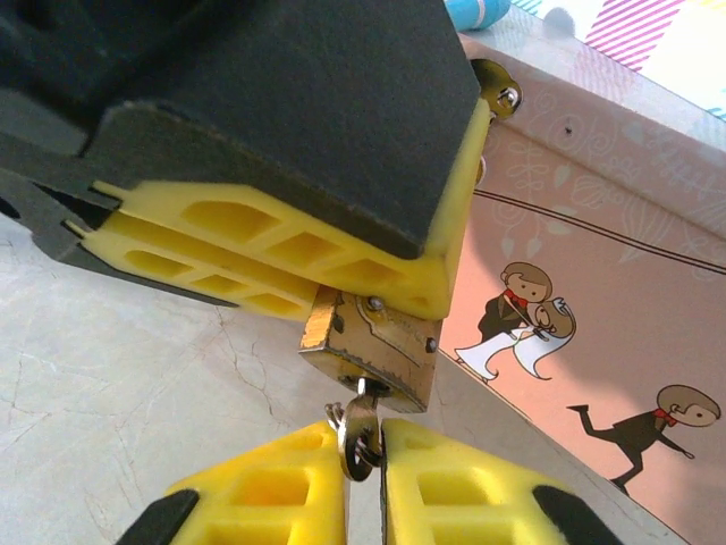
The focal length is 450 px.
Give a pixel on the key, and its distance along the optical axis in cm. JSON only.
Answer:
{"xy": [360, 436], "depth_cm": 7.8}

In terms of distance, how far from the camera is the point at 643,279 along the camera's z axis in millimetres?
112

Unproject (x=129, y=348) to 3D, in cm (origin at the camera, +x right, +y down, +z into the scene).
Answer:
(-10.1, 3.3, 19.6)

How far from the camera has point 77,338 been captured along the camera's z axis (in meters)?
0.195

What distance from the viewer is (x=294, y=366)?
0.663 feet

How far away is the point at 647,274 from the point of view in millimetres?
111

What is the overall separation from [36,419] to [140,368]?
0.130 feet

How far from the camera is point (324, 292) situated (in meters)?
0.077

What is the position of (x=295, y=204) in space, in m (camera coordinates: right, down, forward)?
(-0.007, -0.007, 0.048)

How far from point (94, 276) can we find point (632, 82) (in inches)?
22.48

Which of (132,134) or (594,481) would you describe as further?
(594,481)

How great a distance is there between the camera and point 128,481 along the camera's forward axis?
161mm

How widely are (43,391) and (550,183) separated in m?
0.201

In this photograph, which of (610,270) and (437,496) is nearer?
(437,496)

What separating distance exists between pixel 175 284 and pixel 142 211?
29mm

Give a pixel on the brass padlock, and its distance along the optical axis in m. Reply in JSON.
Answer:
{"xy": [369, 346], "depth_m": 0.076}

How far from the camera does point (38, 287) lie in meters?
0.209

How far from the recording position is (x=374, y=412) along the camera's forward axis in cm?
8.2

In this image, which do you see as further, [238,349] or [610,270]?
[238,349]
